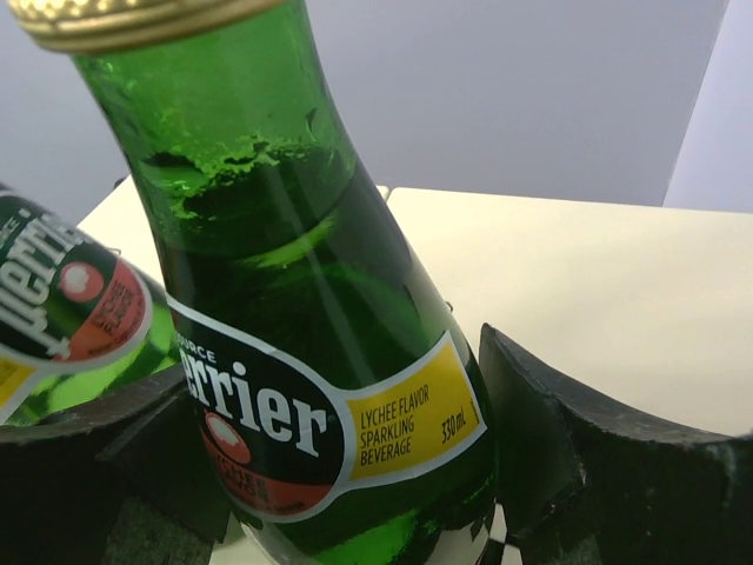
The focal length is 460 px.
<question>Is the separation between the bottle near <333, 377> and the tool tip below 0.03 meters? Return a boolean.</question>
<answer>false</answer>
